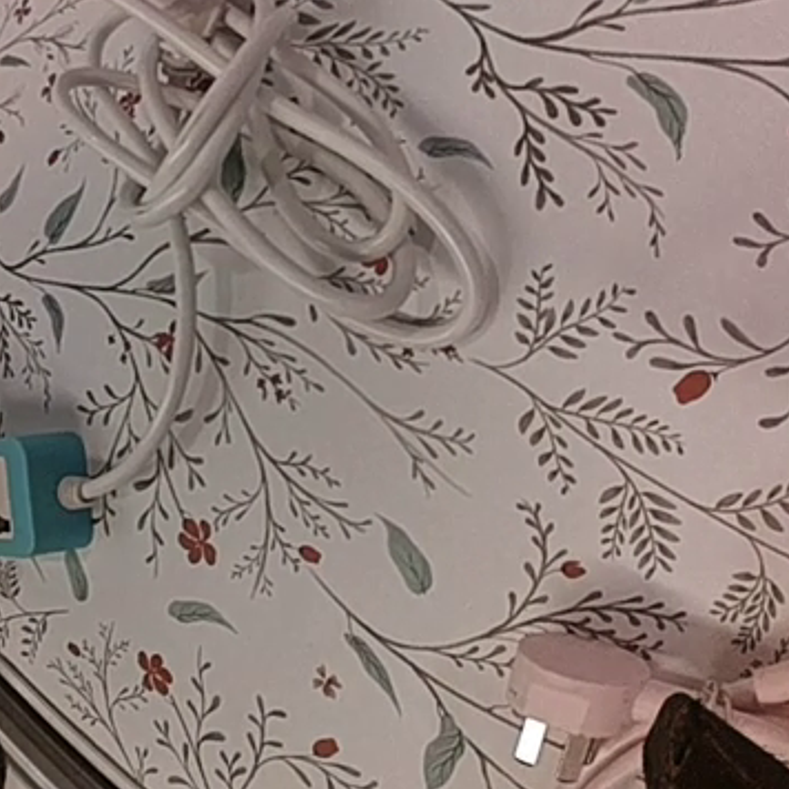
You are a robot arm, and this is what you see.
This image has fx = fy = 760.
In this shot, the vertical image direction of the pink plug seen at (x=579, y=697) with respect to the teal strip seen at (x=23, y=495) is down.
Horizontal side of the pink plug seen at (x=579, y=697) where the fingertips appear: left
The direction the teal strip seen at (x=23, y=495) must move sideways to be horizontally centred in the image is right.
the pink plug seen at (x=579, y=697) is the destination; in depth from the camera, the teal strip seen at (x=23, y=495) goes closer
